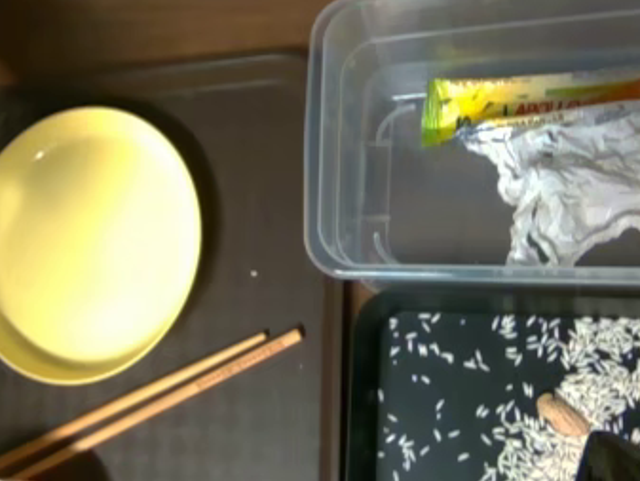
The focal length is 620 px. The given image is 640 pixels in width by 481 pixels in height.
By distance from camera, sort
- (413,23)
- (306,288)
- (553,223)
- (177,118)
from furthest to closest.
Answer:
(177,118) > (306,288) > (553,223) > (413,23)

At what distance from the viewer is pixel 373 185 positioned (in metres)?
0.37

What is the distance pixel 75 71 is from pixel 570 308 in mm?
370

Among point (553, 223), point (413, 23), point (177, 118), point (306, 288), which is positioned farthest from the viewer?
point (177, 118)

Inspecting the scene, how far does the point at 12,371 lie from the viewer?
41.2 cm

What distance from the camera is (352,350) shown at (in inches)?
14.07

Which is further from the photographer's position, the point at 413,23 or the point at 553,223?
the point at 553,223

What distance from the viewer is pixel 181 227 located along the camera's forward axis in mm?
396

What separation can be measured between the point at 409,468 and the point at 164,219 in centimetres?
21.5

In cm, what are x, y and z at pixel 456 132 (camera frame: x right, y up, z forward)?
(7.4, 6.0, 35.0)

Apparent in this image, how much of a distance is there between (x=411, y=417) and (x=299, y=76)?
0.22 m

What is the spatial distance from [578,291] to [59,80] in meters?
0.38

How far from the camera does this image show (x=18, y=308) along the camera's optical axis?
415mm

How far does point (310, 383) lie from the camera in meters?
0.36

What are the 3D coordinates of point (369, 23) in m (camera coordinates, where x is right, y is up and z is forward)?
(0.023, 0.104, 0.303)

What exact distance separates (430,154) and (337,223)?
106 millimetres

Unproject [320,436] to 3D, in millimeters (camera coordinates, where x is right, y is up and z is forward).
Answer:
(-1, -114, 357)

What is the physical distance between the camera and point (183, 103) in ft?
1.36

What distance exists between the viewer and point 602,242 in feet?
1.09

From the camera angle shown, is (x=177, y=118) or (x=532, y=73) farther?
(x=177, y=118)

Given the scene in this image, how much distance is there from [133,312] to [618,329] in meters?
0.28

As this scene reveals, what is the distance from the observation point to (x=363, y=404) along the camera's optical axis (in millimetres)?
353

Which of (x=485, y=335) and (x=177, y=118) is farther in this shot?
(x=177, y=118)
